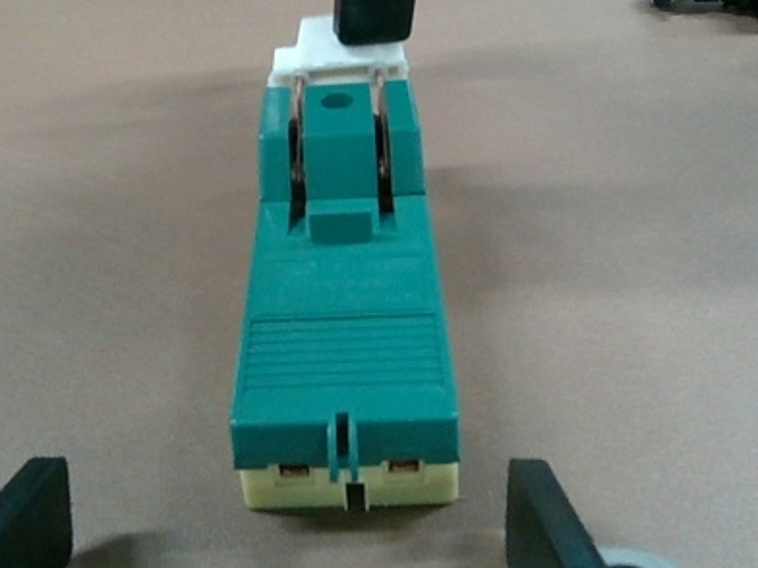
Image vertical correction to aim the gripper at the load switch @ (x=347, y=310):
Up.
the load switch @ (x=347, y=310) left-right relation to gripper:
Right.
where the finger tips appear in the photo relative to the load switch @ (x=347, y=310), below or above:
Below.
